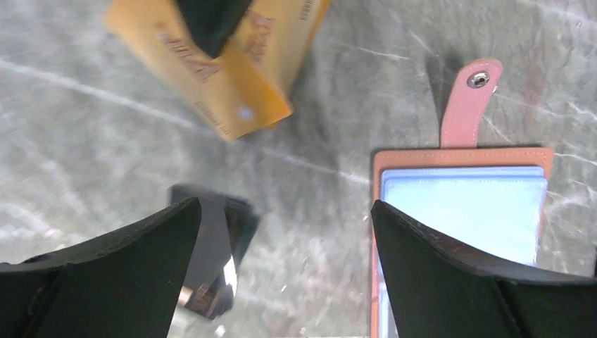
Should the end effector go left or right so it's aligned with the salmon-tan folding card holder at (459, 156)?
right
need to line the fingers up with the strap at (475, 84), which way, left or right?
right
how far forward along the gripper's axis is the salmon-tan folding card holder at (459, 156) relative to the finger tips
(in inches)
1.6 in
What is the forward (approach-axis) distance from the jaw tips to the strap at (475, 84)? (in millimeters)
55 mm
